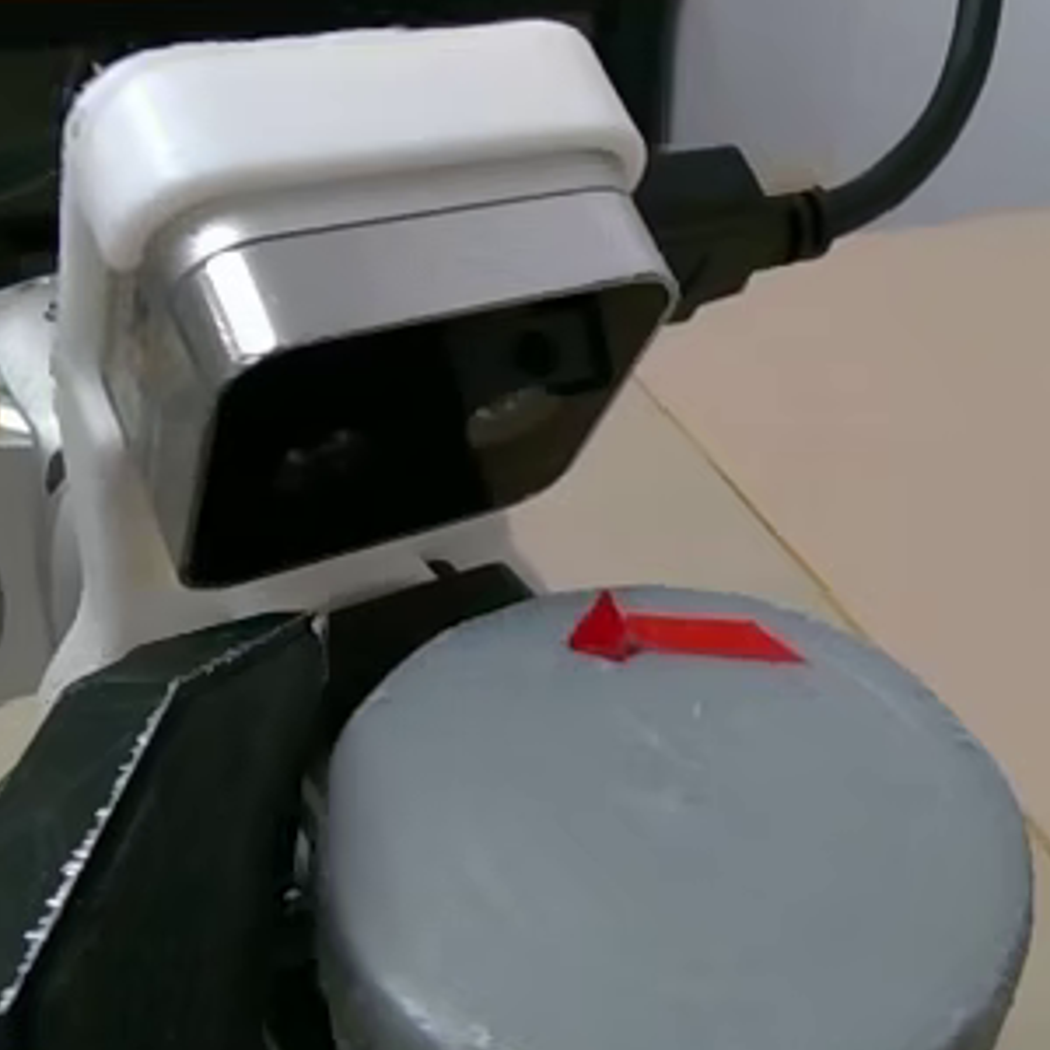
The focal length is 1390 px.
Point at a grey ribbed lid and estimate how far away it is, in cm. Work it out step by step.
Pixel: (666, 866)
Edge pixels: (323, 903), (1030, 903)
Apparent size = 1030 - 323 = 707 px
Real size ≈ 4.4 cm
Depth = focal length · real size / apparent size = 1390 · 4.4 / 707 = 8.7 cm
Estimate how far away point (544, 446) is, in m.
0.129
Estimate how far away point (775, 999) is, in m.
0.076
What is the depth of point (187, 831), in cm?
7.4
